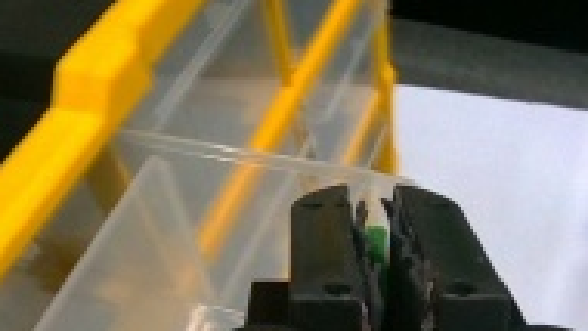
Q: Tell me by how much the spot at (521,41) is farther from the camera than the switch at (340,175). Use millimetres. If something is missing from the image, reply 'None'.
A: None
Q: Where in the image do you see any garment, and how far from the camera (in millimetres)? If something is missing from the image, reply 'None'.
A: None
Q: Depth to the drawer at (162,255), please. Use millimetres. If something is missing from the image, reply 'None'.
A: roughly 207 mm
